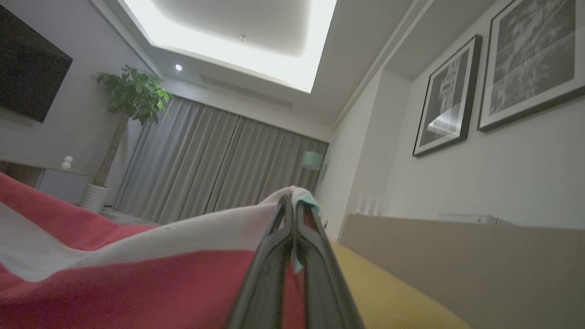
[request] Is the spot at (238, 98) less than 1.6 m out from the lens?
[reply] No
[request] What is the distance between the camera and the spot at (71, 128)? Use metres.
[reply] 2.44
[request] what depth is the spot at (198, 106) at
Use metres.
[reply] 3.72
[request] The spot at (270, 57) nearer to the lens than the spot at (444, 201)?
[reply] No
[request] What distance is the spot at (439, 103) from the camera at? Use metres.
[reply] 1.32
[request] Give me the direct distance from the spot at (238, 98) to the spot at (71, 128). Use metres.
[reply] 2.21
